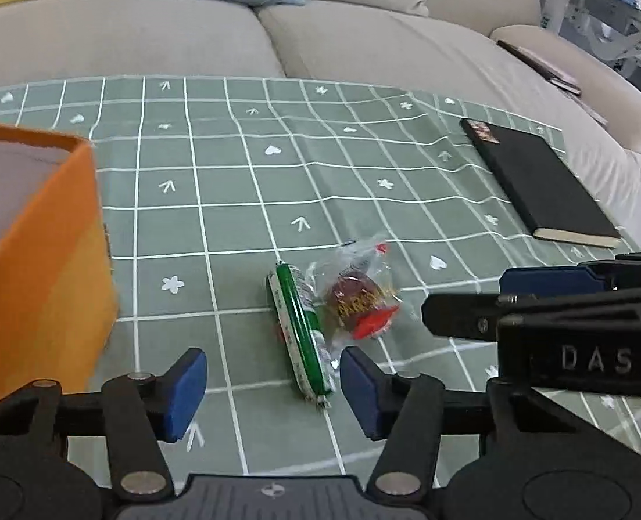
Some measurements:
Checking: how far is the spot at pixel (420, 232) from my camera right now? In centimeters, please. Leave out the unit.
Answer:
34.9
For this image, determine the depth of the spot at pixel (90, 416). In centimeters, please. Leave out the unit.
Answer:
8.2
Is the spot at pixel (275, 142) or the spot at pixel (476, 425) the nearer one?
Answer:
spot at pixel (476, 425)
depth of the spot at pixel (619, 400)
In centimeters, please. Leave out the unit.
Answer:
26.9
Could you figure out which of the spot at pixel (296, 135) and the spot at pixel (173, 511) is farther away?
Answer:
spot at pixel (296, 135)
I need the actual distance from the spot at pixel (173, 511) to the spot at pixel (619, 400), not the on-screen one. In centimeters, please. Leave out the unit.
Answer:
34.6
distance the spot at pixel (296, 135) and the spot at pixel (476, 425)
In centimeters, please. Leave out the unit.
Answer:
36.7
